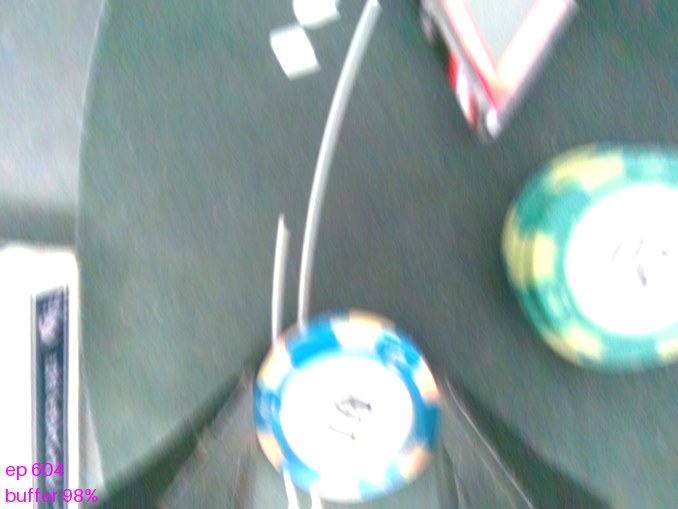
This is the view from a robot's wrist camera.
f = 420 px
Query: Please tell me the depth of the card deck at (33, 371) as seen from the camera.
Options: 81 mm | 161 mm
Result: 81 mm
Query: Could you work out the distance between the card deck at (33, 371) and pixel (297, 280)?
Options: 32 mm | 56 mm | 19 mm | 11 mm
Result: 56 mm
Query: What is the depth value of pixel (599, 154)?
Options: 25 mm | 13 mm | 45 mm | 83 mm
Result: 83 mm
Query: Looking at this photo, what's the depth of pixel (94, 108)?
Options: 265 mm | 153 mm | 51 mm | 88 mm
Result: 88 mm
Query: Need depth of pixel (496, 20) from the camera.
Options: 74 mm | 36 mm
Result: 74 mm
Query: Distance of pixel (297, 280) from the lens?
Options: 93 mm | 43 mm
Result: 93 mm
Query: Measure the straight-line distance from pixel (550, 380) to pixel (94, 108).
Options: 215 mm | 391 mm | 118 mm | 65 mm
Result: 118 mm
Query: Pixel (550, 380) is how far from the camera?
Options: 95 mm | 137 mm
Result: 95 mm
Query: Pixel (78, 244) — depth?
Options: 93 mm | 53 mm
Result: 93 mm
